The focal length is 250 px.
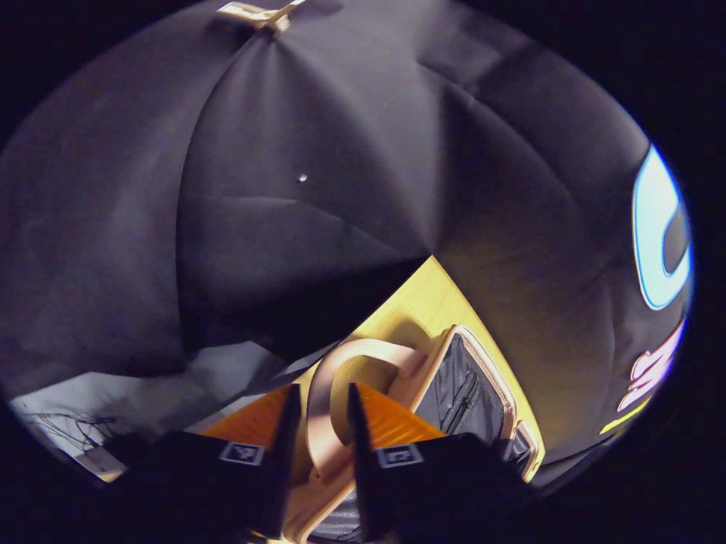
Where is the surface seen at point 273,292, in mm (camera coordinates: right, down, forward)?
(-184, 49, 473)

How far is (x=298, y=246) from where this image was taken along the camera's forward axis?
0.425 meters

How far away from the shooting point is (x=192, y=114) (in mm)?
161

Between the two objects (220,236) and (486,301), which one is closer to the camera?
(220,236)

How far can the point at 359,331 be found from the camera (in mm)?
260

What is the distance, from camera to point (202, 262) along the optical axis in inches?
13.68

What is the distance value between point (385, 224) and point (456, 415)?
35.7 centimetres

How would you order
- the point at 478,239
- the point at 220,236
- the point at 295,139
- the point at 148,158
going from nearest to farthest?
the point at 148,158 → the point at 295,139 → the point at 220,236 → the point at 478,239

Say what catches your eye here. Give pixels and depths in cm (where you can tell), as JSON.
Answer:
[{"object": "yellow wooden table", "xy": [420, 302], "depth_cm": 37.8}, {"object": "suitcase", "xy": [468, 392]}]

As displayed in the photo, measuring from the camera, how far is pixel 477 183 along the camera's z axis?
13.15 inches

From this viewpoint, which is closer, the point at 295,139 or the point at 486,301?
the point at 295,139

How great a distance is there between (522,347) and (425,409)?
0.411 meters

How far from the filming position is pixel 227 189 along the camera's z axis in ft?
0.941

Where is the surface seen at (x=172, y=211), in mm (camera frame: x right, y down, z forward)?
(-253, -96, 242)

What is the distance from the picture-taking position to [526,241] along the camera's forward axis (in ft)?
1.099

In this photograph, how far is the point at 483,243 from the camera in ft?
1.315

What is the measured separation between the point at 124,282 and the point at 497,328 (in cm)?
72.1

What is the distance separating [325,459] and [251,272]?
1.276ft
